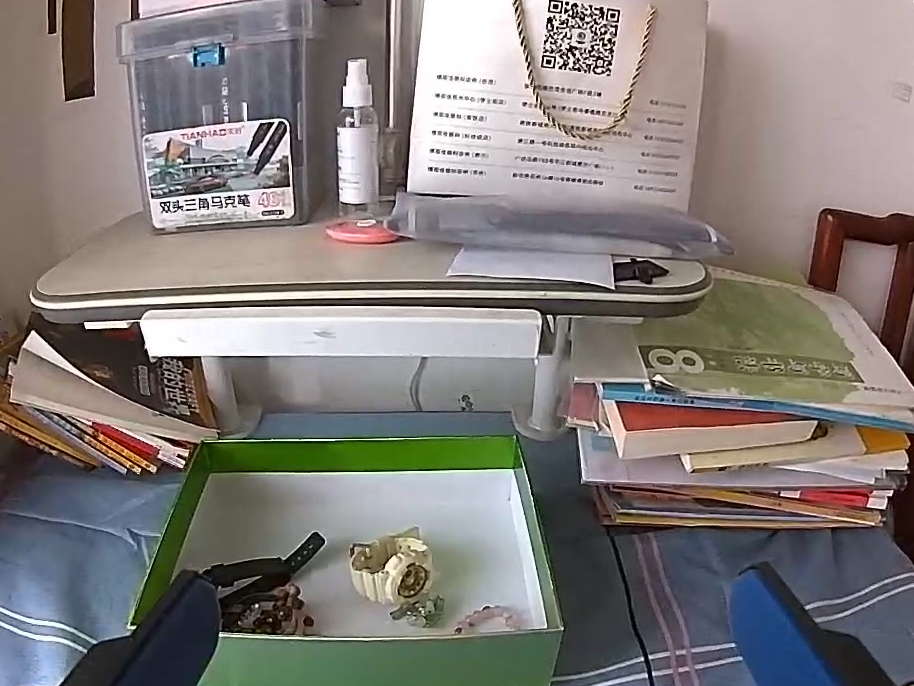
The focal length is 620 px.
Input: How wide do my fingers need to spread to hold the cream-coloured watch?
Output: ~60 mm
